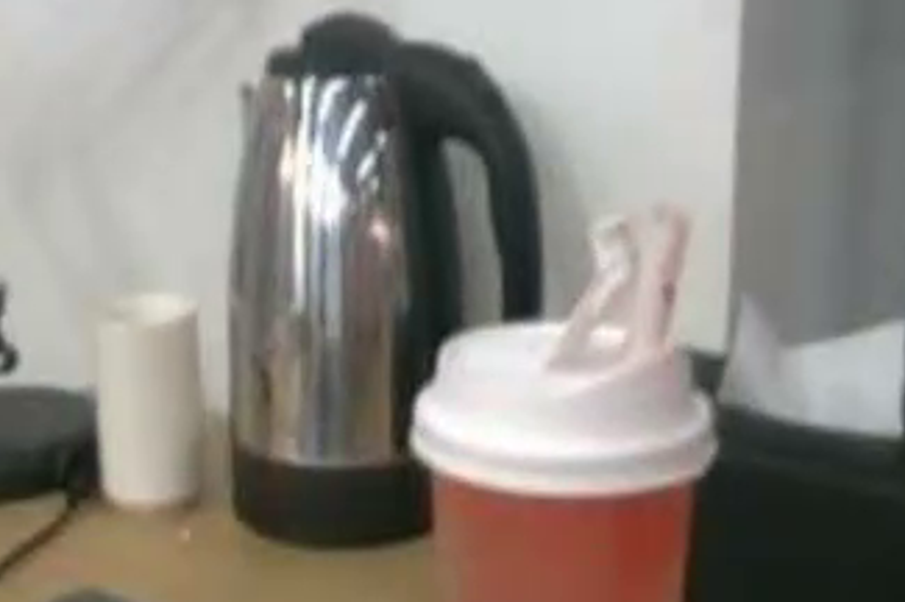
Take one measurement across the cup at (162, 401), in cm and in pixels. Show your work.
True size ≈ 6.8 cm
Edge pixels: (96, 401), (201, 401)
Size in the image = 201 - 96 = 105 px
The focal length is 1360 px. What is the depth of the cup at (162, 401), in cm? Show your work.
Distance = focal length * true size / size in the image = 1360 * 6.8 / 105 = 88.1 cm
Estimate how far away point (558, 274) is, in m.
0.88
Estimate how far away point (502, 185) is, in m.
0.80
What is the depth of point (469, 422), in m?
0.38
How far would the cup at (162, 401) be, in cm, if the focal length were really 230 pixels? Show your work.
Distance = focal length * true size / size in the image = 230 * 6.8 / 105 = 14.9 cm
